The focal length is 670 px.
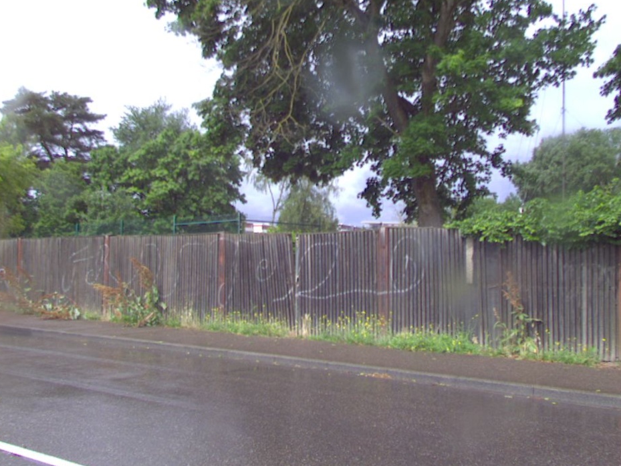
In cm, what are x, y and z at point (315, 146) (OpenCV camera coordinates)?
(17, -270, 2150)

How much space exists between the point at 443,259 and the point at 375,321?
66.6 inches

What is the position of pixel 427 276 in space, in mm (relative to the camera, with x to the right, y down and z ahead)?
(2023, 731, 11612)

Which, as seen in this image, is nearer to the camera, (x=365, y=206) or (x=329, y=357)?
(x=329, y=357)

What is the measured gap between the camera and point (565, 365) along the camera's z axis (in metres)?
9.54

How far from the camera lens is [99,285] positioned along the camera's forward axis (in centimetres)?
1681

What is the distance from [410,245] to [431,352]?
77.7 inches

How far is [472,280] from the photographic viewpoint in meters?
11.2

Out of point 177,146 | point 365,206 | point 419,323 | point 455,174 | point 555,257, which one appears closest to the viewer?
point 555,257

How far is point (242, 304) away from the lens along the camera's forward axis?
1394cm

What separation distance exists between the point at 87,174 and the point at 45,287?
188ft

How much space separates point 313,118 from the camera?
873 inches

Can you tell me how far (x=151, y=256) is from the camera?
15740 mm

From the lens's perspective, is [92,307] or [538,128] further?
[538,128]

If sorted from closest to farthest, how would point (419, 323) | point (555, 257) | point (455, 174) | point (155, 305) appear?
point (555, 257)
point (419, 323)
point (155, 305)
point (455, 174)

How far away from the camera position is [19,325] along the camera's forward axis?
49.5 feet

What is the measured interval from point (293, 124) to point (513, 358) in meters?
14.2

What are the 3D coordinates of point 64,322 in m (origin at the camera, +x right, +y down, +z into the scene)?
(-5.91, 2.10, 15.83)

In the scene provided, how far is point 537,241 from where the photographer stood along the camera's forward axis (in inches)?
414

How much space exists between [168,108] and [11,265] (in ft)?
206

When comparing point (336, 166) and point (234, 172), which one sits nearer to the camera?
point (336, 166)

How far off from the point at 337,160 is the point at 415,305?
10.6 m

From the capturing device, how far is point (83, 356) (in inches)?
668
